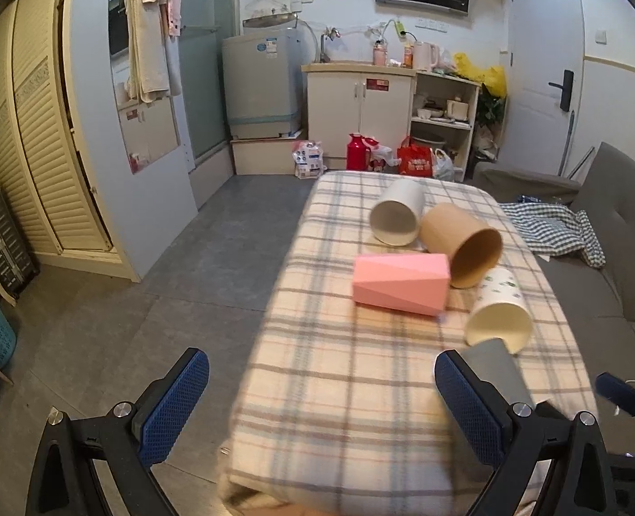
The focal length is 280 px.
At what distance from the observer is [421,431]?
7.12 inches

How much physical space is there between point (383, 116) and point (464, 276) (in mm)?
1659

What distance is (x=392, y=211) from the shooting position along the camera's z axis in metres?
0.36

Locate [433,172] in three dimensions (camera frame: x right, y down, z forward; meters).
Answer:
(0.783, -0.593, 1.695)

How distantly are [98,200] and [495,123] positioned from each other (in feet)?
8.17

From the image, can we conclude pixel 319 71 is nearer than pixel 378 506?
No

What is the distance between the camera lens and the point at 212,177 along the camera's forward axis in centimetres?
167.1

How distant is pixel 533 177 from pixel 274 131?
5.167 ft

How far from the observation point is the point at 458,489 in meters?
0.13

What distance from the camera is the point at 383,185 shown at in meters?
0.54

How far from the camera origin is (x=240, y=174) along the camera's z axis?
6.468ft

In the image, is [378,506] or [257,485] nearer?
[378,506]

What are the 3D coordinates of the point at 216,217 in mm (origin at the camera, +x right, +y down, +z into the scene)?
(-566, -229, 1463)

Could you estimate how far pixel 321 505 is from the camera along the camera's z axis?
142 mm

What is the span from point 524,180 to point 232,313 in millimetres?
1261

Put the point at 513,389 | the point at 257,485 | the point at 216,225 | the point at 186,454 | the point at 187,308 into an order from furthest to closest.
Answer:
the point at 216,225, the point at 187,308, the point at 186,454, the point at 257,485, the point at 513,389

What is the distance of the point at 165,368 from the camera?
736 mm

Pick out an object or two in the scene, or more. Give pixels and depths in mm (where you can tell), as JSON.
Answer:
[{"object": "brown cup", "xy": [463, 244]}, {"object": "bench", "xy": [340, 396], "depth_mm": 212}, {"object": "pink faceted cup", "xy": [400, 283], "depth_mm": 254}, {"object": "plain white cup", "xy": [399, 224], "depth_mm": 368}]
